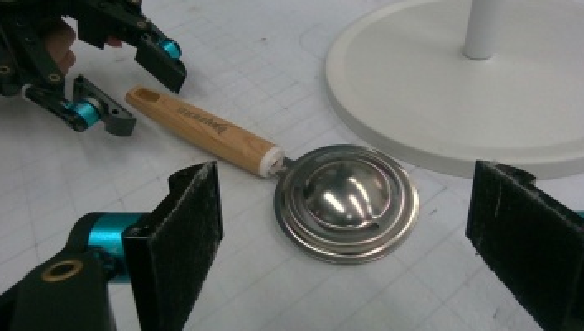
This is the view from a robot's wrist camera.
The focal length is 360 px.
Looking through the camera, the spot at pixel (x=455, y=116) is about 20.1 centimetres away.
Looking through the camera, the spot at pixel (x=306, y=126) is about 23.3 centimetres away.
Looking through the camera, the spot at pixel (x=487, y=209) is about 9.2 centimetres away.
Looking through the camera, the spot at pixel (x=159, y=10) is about 41.4 centimetres away.
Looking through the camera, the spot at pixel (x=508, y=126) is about 18.8 centimetres away.
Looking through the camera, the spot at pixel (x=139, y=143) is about 25.0 centimetres away.
